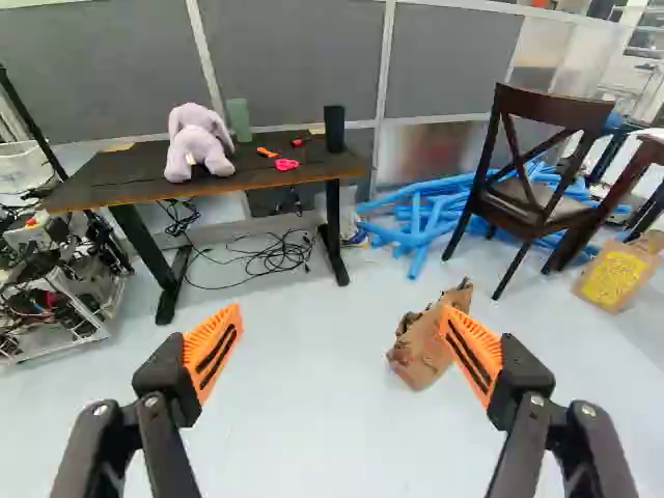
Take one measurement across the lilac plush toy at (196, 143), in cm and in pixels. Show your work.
True span: about 22.8 cm
Opposite edges: (169, 143), (232, 143)
Span in the image = 232 - 169 = 63 px
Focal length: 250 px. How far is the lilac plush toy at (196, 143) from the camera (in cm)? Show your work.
Distance from the camera = focal length * true span / span in the image = 250 * 22.8 / 63 = 90.5 cm
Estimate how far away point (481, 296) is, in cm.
132.6
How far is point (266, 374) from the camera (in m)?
1.006
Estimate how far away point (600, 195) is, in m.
1.949
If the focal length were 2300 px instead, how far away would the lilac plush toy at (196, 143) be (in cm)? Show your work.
Distance from the camera = focal length * true span / span in the image = 2300 * 22.8 / 63 = 832.4 cm
